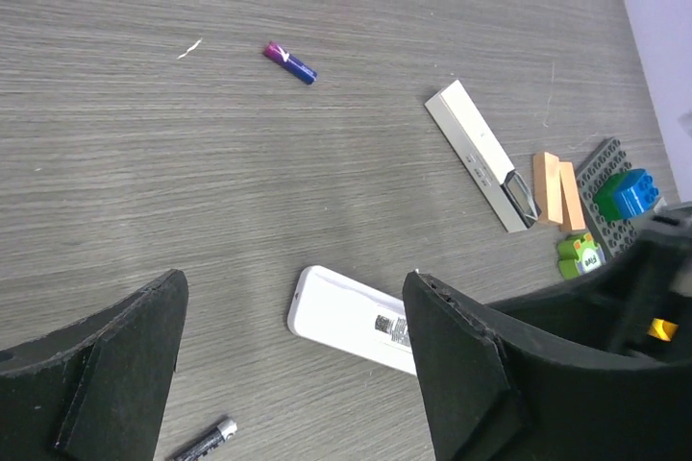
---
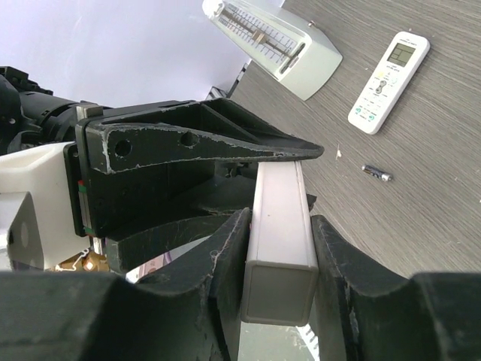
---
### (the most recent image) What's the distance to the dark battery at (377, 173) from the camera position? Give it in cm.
Around 41.9 cm

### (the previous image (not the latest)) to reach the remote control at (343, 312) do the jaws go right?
Yes

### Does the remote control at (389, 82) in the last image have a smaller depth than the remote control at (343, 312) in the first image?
No

